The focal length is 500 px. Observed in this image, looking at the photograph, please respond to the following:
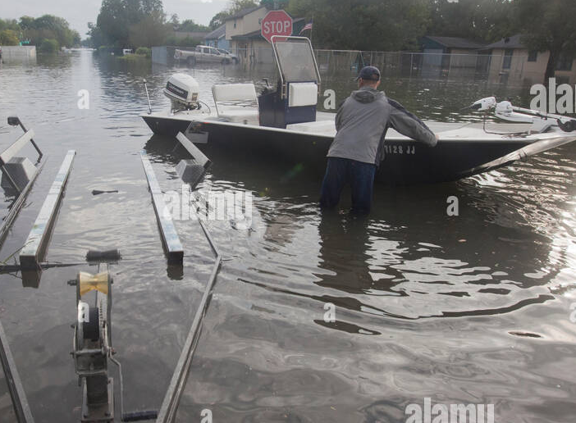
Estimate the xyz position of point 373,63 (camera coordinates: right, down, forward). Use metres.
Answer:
(6.23, -11.26, 41.16)

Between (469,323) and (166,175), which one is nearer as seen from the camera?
(469,323)

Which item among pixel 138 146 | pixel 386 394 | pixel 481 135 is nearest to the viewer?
pixel 386 394

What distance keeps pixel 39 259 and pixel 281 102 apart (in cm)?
597

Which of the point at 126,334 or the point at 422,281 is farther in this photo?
the point at 422,281

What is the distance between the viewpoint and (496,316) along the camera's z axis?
480 cm

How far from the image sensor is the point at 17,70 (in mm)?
37835

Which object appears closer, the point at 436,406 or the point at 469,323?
the point at 436,406

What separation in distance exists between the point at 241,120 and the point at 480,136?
16.4 feet

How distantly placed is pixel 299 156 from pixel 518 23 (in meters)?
32.1

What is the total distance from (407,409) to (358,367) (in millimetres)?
507

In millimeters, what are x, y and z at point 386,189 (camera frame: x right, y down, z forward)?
(1628, -351, 9093)

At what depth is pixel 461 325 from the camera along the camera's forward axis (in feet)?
15.0

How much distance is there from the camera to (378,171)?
8.95m

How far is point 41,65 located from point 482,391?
51725mm

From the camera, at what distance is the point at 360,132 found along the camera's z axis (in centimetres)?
709

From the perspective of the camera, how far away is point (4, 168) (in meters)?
7.50

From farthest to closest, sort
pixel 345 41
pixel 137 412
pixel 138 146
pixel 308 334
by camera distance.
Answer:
pixel 345 41, pixel 138 146, pixel 308 334, pixel 137 412

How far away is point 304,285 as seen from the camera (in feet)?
16.8

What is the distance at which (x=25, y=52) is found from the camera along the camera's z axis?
6317 centimetres

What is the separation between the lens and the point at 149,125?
12350mm

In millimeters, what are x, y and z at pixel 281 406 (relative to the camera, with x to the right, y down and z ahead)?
(-56, 1287, 3282)

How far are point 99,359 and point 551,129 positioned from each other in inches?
317
